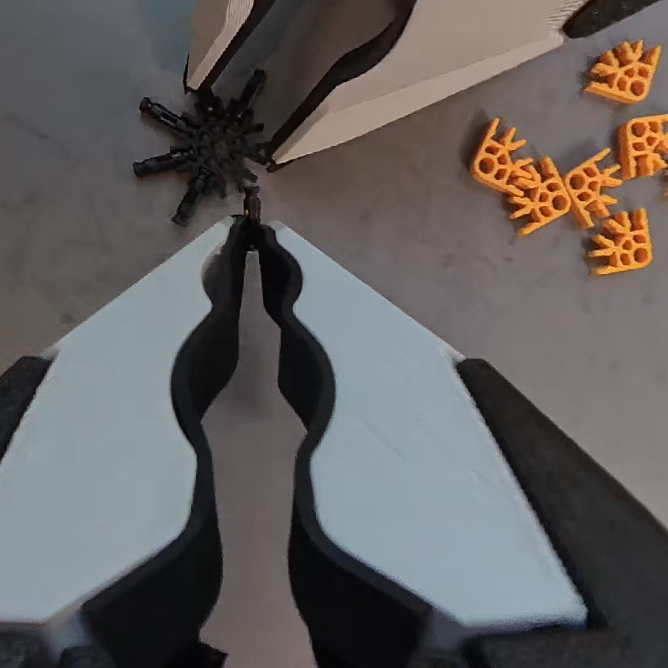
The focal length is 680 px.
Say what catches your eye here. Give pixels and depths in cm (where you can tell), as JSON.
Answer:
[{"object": "connector", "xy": [212, 146], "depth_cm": 15.5}, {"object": "short black rod", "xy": [251, 203]}]

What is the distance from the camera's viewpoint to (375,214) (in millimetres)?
166

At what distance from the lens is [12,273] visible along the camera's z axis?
15.0 cm

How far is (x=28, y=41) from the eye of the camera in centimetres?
14.6

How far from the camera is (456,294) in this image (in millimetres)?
172

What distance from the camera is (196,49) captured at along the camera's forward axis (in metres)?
0.139

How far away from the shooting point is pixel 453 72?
12.7cm
